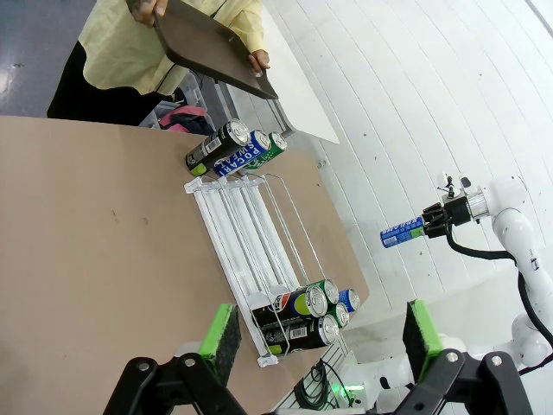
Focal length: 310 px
> In terms of depth, which comes first from the camera: the point at (511, 88) or the point at (206, 174)? Tell me briefly.
The closer one is the point at (206, 174).
> Nearer to camera: the point at (388, 263), or the point at (217, 227)? Tell me briefly.
The point at (217, 227) is nearer the lens.
> What distance separates the point at (474, 232) from the camera? Tell me briefly.
Around 169 cm.
> Between the point at (168, 265) and the point at (206, 174), what's the distance? Tell me briefly.
The distance is about 24 cm.
> Is the point at (168, 265) nearer the camera than the point at (530, 204), or is it the reverse? Tell me briefly.
It looks like the point at (168, 265) is nearer.
